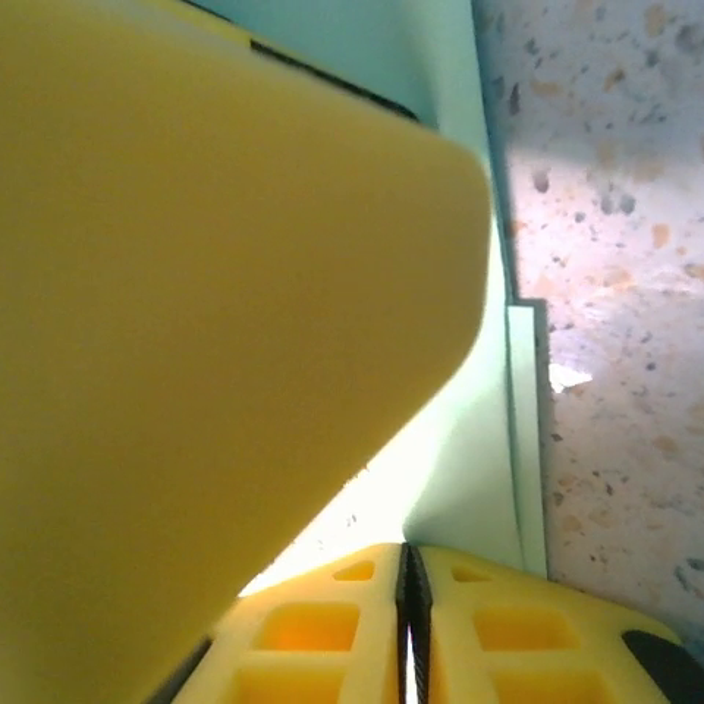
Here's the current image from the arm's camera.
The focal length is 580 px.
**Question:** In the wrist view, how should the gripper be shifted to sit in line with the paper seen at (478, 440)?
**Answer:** 0.3 inches to the right, then 1.0 inches up

